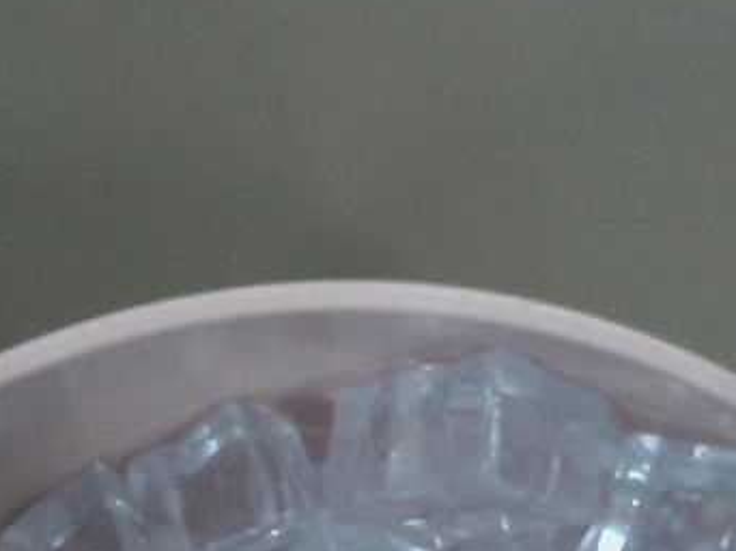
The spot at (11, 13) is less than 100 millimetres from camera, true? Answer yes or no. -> no
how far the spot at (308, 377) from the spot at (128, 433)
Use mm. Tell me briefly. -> The straight-line distance between the spot at (308, 377) and the spot at (128, 433) is 31 millimetres.
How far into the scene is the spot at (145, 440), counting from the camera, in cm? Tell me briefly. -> In this image, the depth of the spot at (145, 440) is roughly 16.7 centimetres.
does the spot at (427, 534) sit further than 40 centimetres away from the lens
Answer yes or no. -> no
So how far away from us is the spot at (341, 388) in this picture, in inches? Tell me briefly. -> In this image, the depth of the spot at (341, 388) is roughly 6.9 inches.
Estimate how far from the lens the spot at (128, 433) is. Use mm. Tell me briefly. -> The depth of the spot at (128, 433) is 165 millimetres.
